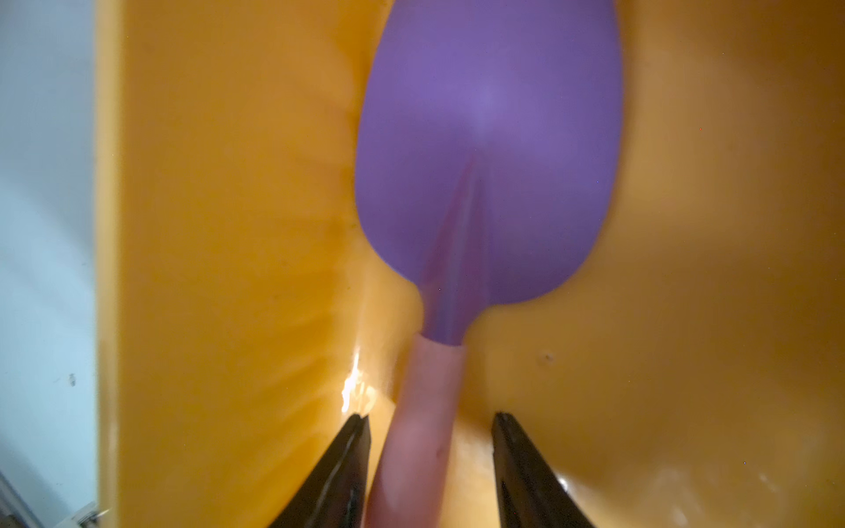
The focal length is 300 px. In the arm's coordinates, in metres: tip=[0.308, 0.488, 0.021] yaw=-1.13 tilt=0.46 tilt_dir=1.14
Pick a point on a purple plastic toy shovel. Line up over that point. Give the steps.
Purple plastic toy shovel: pixel (491, 129)
Where the gripper would land: (424, 431)
Gap right in the picture ≈ 0.019 m
Gap up in the picture ≈ 0.085 m
Picture right, in the arm's axes = (cos(yaw), sin(yaw)) = (cos(-1.13), sin(-1.13)) = (0.427, -0.904)
Picture up, in the arm's axes = (-sin(yaw), cos(yaw)) = (0.904, 0.427)
Move = gap right × picture right + gap up × picture up = 0.019 × (0.427, -0.904) + 0.085 × (0.904, 0.427) = (0.085, 0.019) m
Target = tip + move = (0.308, 0.488) + (0.085, 0.019) = (0.393, 0.507) m
Length of the move = √(0.085² + 0.019²) = 0.087 m
Lined up before the move (within 0.02 m)? 0.087 ≥ 0.02, so no
